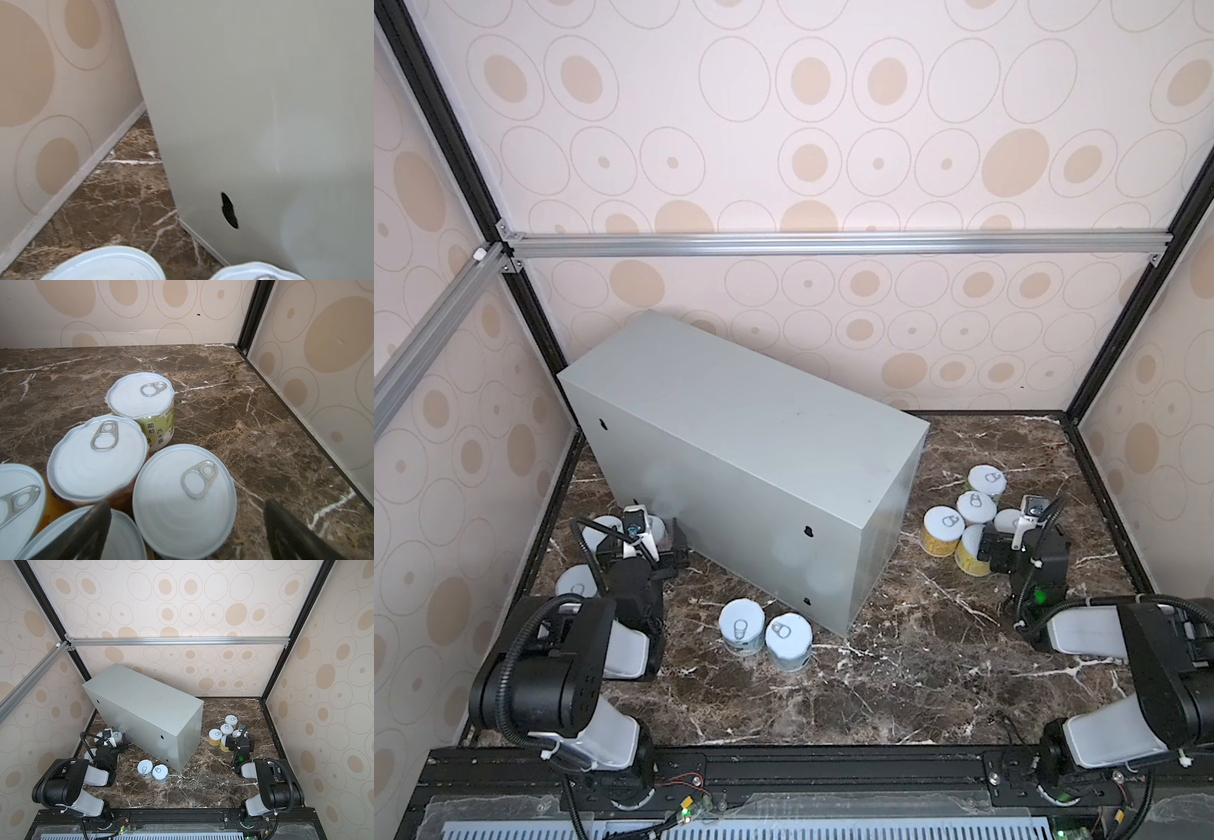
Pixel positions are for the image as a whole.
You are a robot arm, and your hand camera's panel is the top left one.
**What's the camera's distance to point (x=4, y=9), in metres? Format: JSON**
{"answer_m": 0.356}

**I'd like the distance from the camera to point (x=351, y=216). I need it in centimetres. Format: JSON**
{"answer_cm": 10.8}

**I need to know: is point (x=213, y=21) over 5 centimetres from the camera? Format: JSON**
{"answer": true}

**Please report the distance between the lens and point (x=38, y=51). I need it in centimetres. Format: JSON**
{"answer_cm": 38.9}

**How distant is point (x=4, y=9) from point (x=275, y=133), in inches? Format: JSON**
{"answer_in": 12.6}

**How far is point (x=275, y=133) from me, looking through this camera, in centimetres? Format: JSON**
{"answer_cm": 12.3}

